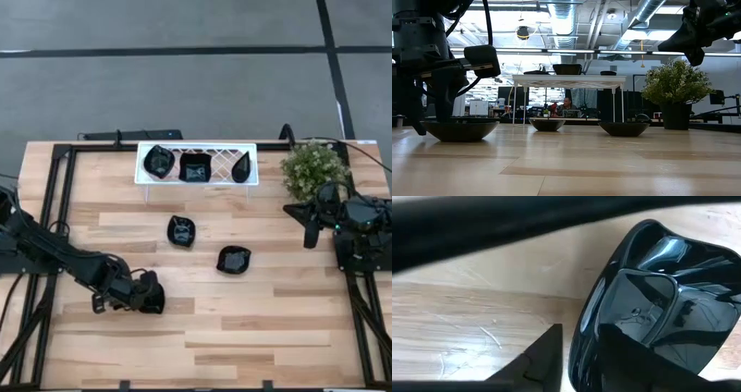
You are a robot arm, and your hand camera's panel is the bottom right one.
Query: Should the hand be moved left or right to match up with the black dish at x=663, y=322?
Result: right
